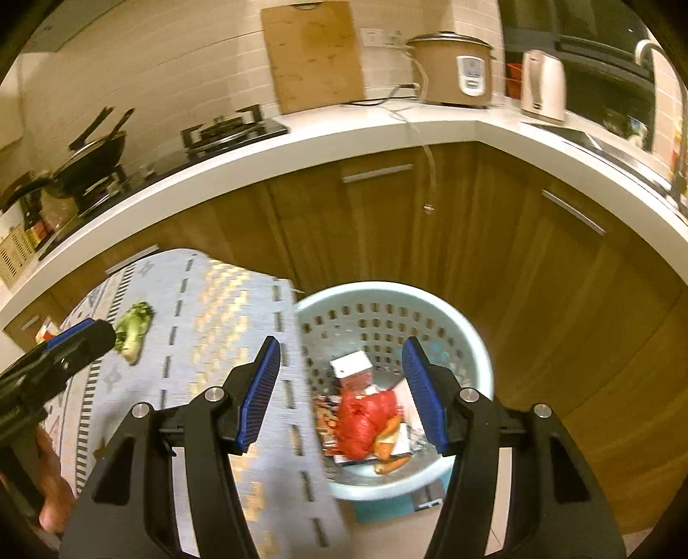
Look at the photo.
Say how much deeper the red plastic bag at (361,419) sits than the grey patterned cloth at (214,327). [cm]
Roughly 12.3 centimeters farther from the camera.

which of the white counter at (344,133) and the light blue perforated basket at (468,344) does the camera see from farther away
The white counter, it's more distant.

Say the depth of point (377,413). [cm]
About 36.4 centimeters.

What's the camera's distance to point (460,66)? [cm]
Its depth is about 48.5 centimeters.

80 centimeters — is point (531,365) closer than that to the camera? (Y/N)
Y

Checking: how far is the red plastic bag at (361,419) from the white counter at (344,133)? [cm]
That's roughly 45.4 centimeters.

